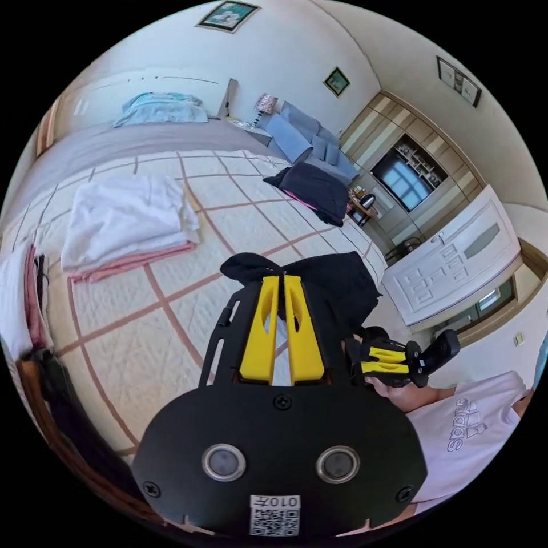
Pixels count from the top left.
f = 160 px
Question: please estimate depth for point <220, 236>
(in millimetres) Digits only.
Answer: 353

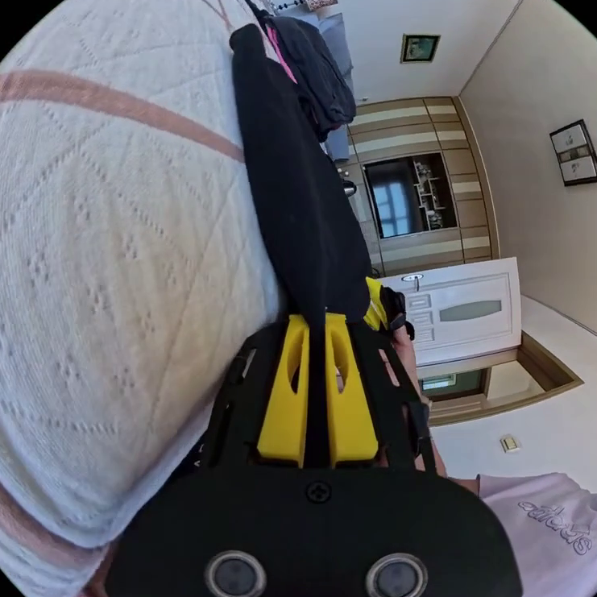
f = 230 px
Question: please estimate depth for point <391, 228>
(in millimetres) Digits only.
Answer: 3197

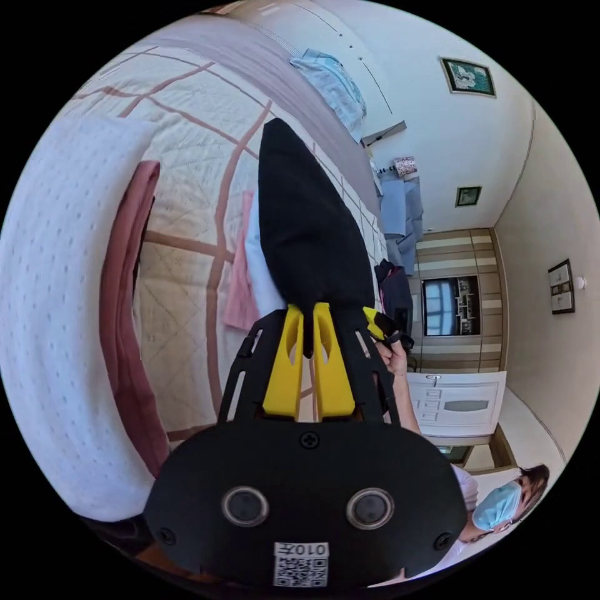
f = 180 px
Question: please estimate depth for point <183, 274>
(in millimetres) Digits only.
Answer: 143

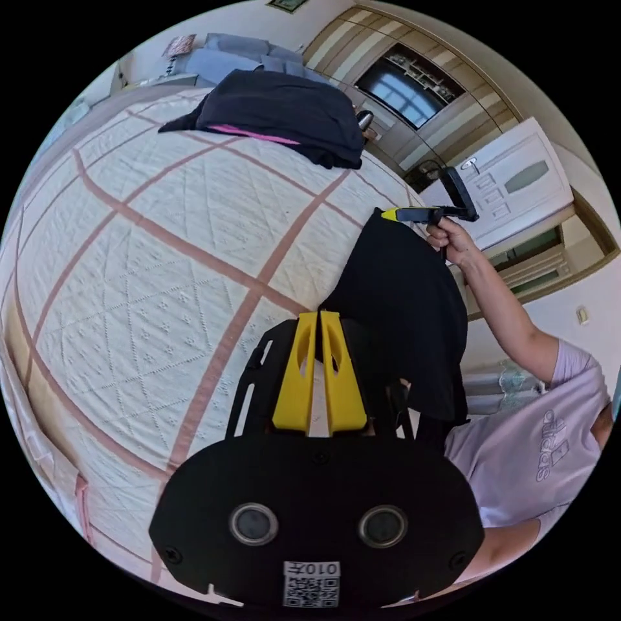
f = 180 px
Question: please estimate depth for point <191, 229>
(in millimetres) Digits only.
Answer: 139

